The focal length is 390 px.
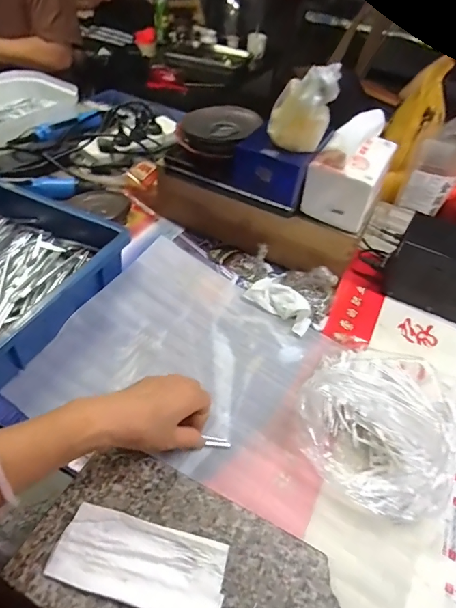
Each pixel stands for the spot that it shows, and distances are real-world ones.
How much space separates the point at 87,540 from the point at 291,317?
360mm

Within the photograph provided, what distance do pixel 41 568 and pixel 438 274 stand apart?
594mm

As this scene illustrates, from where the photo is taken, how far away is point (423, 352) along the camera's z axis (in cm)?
54.7

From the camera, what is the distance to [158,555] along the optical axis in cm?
31.6

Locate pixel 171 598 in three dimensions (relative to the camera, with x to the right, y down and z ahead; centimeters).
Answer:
(-4.3, 22.4, 29.7)

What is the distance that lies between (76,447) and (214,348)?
23.4cm

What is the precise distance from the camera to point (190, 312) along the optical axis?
21.55 inches

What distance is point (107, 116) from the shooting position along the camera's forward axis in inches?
32.06

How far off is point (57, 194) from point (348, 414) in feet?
1.938

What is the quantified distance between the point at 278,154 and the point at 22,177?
0.482 meters

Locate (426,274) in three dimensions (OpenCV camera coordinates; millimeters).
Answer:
(302, -45, 592)

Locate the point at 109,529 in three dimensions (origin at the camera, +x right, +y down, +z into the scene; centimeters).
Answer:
(-9.8, 18.7, 32.4)

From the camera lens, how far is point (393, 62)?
2029 mm

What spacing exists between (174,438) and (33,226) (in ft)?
1.383

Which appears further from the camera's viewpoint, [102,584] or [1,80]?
[1,80]

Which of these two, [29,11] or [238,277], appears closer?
[238,277]

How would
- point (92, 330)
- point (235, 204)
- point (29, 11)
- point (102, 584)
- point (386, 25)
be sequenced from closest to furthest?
point (102, 584)
point (92, 330)
point (235, 204)
point (29, 11)
point (386, 25)

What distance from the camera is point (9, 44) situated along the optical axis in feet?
3.567

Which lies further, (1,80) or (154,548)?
(1,80)

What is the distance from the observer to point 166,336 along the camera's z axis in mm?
518

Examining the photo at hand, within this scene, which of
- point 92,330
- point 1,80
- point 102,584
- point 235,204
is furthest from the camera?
point 1,80

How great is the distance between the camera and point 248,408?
0.454 m

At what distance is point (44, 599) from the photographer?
291 millimetres
